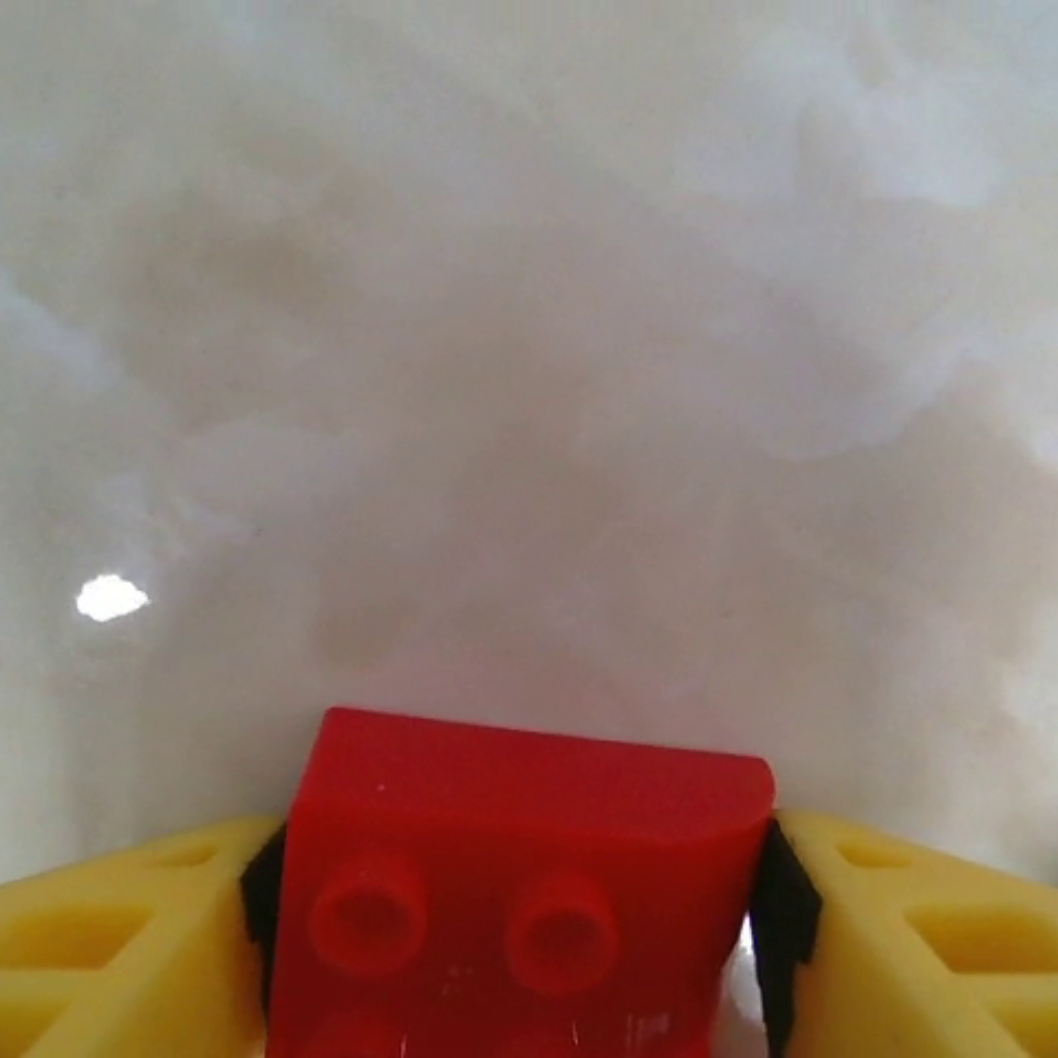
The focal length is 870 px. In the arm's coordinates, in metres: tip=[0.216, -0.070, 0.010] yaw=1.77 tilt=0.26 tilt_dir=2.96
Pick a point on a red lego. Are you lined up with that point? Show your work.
Red lego: pixel (521, 882)
Going straight down, the gripper lands at: (526, 852)
Gap right in the picture ≈ -0.003 m
Gap up in the picture ≈ 0.008 m, ignoring height (the point only appears below the landing spot because of the viewpoint)
Picture right, in the arm's axes = (cos(yaw), sin(yaw)) = (cos(1.77), sin(1.77)) = (-0.198, 0.980)
Picture up, in the arm's axes = (-sin(yaw), cos(yaw)) = (-0.980, -0.198)
Move = gap right * picture right + gap up * picture up = -0.003 * (-0.198, 0.980) + 0.008 * (-0.980, -0.198) = (-0.007, -0.005) m
Goal = tip + move = (0.216, -0.070) + (-0.007, -0.005) = (0.209, -0.075) m
Distance to move = sqrt((-0.007)^2 + (-0.005)^2) = 0.009 m
Lined up (within 0.02 m)? 0.009 < 0.02, so yes
